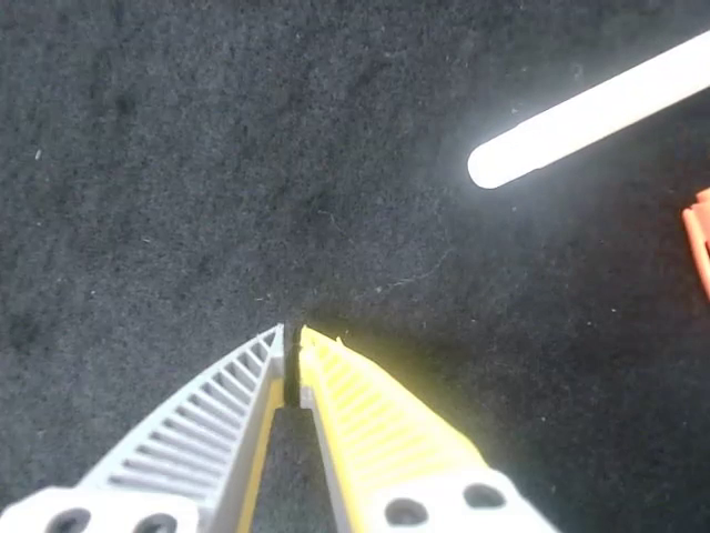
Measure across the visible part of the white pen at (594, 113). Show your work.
True size ≈ 1.3 cm
Endpoints: (584, 92), (605, 136)
Apparent size = sqrt((605 - 584)^2 + (136 - 92)^2) = 49 px
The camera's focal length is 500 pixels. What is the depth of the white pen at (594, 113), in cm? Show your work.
Distance from the camera = focal length * true size / apparent size = 500 * 1.3 / 49 = 13.3 cm
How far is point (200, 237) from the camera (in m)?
0.152
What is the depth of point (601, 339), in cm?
13.8
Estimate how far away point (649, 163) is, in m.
0.139
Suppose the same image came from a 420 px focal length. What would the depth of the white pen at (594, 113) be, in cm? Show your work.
Distance from the camera = focal length * true size / apparent size = 420 * 1.3 / 49 = 11.1 cm
